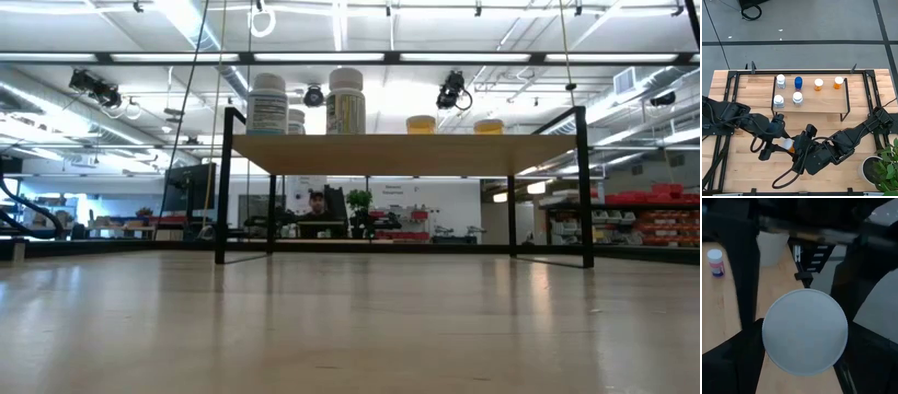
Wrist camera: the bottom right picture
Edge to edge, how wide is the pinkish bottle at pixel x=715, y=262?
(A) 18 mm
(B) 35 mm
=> (B)
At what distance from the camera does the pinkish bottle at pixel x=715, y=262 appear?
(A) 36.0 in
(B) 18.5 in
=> (B)
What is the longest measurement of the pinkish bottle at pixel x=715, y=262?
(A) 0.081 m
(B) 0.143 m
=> (A)
